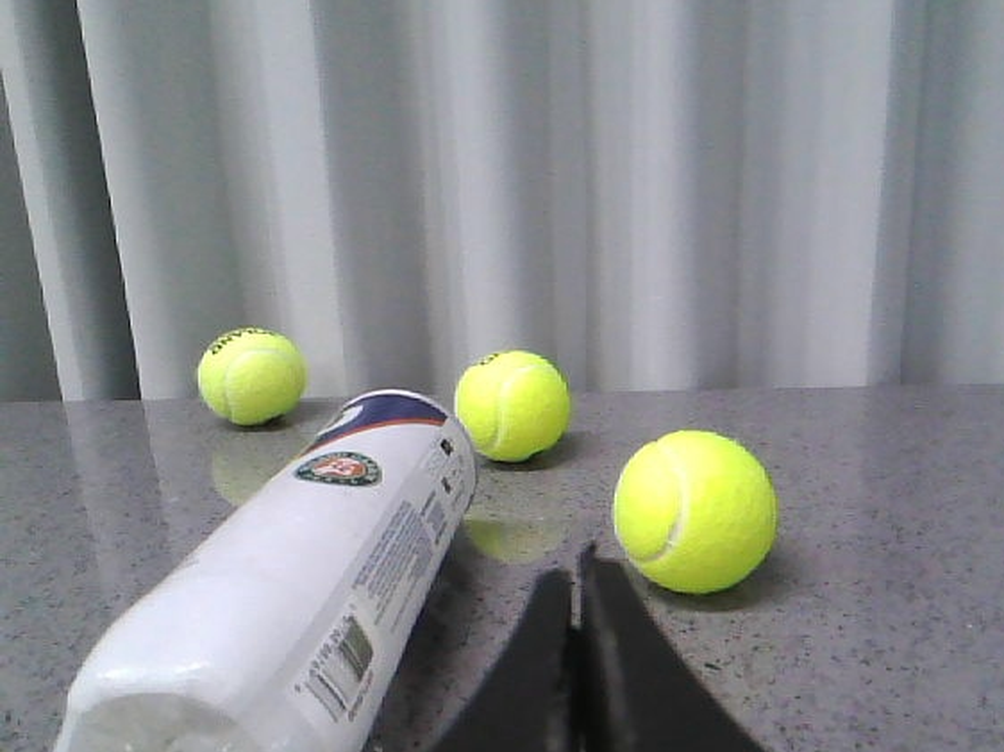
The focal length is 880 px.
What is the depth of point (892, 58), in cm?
59.3
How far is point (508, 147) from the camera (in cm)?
62.3
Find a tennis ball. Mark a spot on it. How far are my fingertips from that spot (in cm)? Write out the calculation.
Where the fingertips would meet: at (588, 631), depth ≈ 11.7 cm
Tennis ball: at (697, 501), depth ≈ 33.3 cm
Forward = object depth − fingertip depth = 33.3 − 11.7 = 21.6 cm
Right of the fingertips ≈ 4.7 cm
Down from the fingertips ≈ 1.0 cm
Total distance = √(forward² + right² + down²) = √(21.6² + 4.7² + 1.0²) = 22.1 cm
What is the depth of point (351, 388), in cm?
66.1
